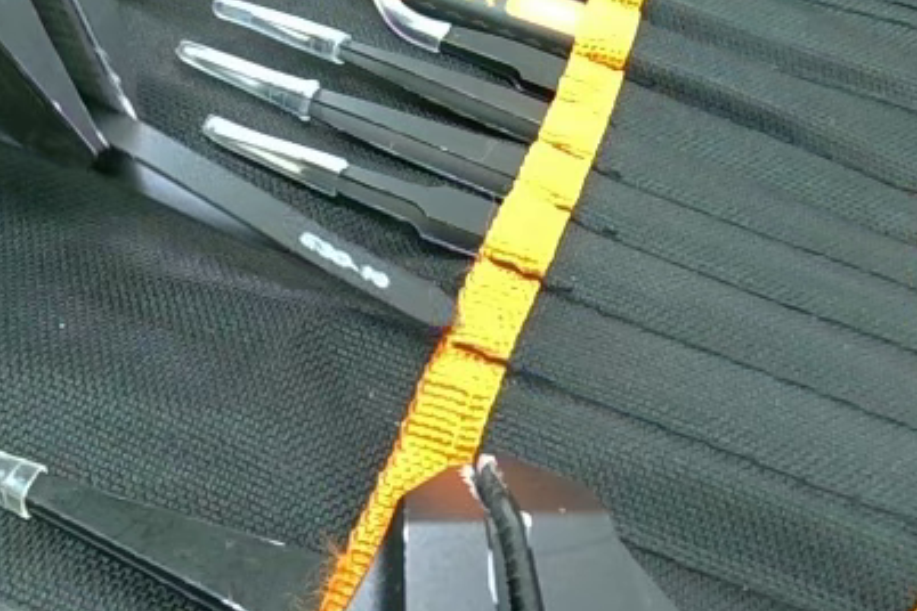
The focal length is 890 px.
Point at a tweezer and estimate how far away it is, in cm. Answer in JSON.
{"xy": [475, 160], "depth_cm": 14.4}
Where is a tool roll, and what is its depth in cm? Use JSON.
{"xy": [719, 299], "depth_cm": 13.4}
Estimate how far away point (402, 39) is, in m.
0.160
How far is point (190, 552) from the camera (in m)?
0.102
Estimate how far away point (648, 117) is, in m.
0.160
